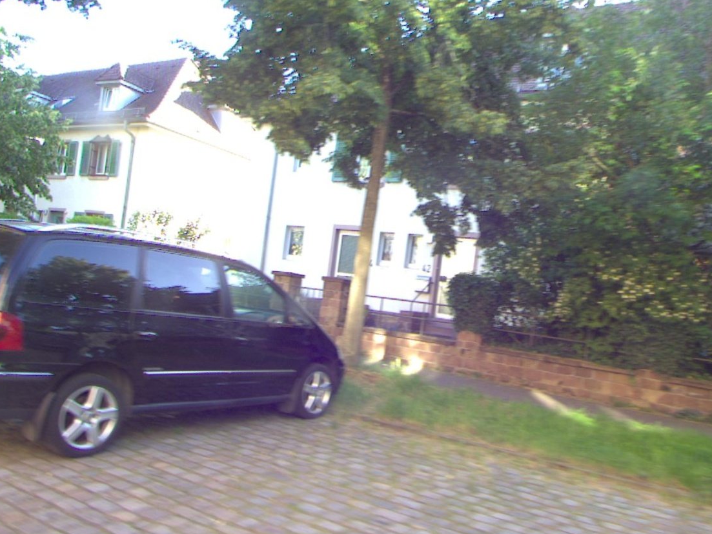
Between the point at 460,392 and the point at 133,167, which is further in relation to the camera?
the point at 133,167

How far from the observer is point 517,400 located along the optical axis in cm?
917

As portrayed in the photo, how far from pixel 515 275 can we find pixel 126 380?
8.61 metres

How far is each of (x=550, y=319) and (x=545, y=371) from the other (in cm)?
92

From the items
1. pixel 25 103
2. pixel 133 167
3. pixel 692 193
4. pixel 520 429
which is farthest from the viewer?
pixel 133 167

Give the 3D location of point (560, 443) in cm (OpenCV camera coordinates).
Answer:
(212, 176, 642)

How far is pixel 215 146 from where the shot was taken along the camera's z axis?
26798 mm

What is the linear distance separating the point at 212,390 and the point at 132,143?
2095 centimetres

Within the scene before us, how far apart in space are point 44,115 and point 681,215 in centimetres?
1466

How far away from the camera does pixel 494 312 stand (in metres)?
12.2

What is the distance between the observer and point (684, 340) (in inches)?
398

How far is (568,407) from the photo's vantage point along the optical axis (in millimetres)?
9576

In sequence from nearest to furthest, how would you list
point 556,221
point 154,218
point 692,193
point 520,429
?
point 520,429, point 692,193, point 556,221, point 154,218

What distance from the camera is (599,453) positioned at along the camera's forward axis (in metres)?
6.17

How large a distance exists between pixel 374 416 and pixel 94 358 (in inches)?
137

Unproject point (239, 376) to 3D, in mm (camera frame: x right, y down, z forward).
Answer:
(-1126, 1022, 6145)

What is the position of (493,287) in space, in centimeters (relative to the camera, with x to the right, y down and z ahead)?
(265, 38, 1216)

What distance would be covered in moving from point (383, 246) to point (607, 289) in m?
8.45

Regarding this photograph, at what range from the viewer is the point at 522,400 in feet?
32.2

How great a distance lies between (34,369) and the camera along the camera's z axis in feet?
14.8

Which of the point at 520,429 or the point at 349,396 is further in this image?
the point at 349,396

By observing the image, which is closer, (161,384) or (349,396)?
(161,384)

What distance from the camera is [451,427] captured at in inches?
280
